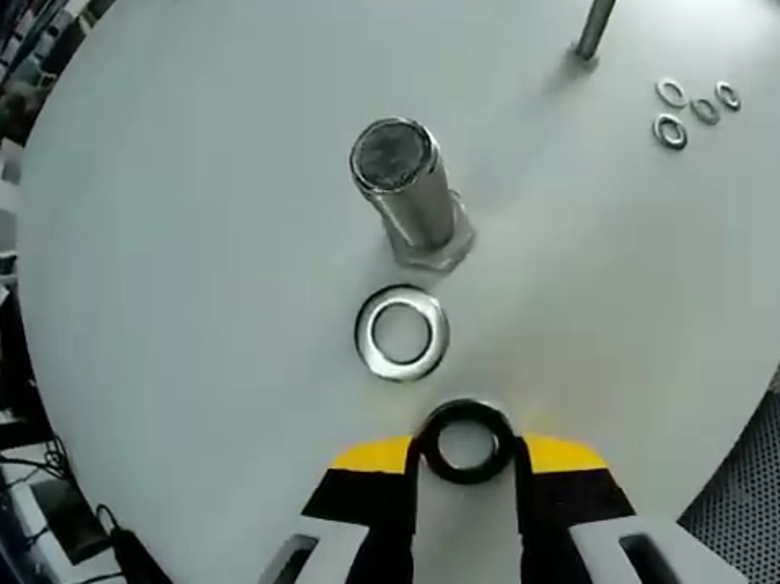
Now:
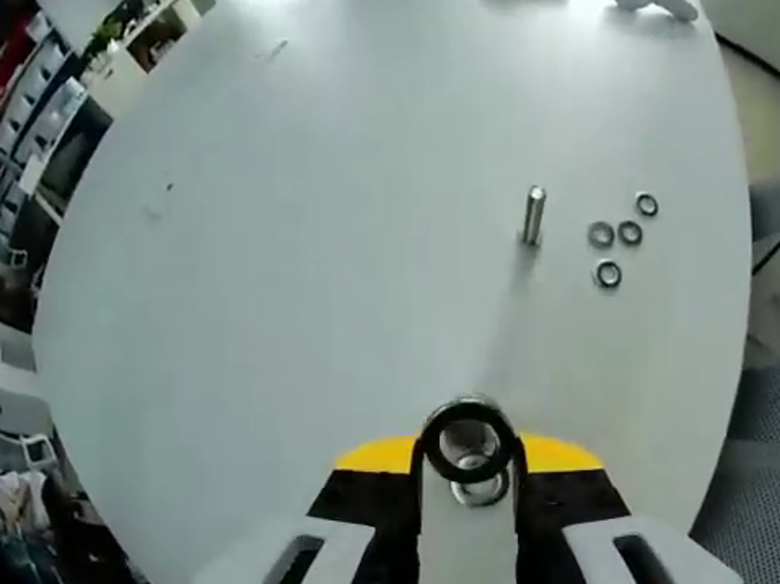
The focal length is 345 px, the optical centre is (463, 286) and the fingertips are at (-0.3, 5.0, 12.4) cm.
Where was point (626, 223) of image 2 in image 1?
[702, 101]
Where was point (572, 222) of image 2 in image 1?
[641, 66]
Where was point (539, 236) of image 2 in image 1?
[598, 50]
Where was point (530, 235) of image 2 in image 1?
[586, 46]
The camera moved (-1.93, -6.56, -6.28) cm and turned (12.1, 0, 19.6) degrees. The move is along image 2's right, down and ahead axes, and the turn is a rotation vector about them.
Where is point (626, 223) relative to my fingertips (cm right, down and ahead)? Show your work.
In image 1: (702, 101)
Lens distortion: too large to triangulate
Estimated depth ≈ 22.0 cm
Right of the camera ≈ 11.4 cm
Down from the camera ≈ -4.4 cm
From the fingertips = (right, down, depth) - fingertips = (11.4, -4.4, 22.0) - (-0.3, 5.0, 12.4) = (11.7, -9.4, 9.6) cm
Is that point where the fingertips would close? no
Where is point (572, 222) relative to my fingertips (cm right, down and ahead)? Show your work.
In image 1: (641, 66)
Lens distortion: too large to triangulate
Estimated depth ≈ 22.4 cm
Right of the camera ≈ 7.4 cm
Down from the camera ≈ -4.4 cm
From the fingertips = (right, down, depth) - fingertips = (7.4, -4.4, 22.4) - (-0.3, 5.0, 12.4) = (7.7, -9.4, 10.0) cm
Is that point where the fingertips would close? no
